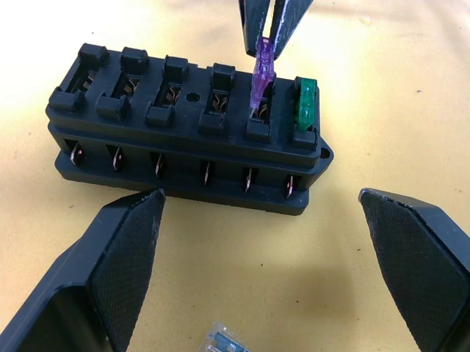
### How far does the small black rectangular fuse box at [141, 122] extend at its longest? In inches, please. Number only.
3.9

